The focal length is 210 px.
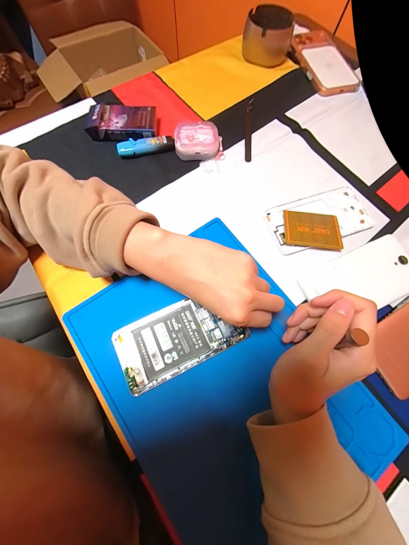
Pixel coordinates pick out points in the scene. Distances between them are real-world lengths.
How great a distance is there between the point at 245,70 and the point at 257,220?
1.059 feet

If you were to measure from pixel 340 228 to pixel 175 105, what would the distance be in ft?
1.150

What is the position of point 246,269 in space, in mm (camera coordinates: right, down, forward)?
(37, -3, 183)

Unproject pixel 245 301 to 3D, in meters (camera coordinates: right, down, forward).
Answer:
(0.034, 0.024, 0.174)

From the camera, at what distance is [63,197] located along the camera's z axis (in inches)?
7.91

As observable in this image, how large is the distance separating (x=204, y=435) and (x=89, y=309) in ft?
0.616

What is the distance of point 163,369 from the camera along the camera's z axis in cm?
22.4

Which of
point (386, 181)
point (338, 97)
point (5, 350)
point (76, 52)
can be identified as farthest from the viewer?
point (76, 52)

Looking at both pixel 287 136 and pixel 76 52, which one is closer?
pixel 287 136

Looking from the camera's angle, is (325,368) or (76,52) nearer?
(325,368)

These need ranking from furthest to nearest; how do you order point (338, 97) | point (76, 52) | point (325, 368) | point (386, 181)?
1. point (76, 52)
2. point (338, 97)
3. point (386, 181)
4. point (325, 368)

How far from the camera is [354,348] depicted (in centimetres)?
15.3

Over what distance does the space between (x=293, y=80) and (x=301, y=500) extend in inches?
22.84

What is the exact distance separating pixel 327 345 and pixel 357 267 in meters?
0.163

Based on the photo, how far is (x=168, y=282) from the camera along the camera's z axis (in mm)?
196

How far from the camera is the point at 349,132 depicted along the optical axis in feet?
1.134

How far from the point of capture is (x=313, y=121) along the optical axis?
0.355 meters

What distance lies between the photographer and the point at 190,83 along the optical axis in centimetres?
39.0

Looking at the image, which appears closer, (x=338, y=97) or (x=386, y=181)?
(x=386, y=181)

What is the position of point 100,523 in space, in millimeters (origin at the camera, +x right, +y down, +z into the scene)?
(-117, 281, 234)

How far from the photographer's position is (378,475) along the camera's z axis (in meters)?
0.202

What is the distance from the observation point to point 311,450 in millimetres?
167

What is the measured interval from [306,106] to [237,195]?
9.12 inches
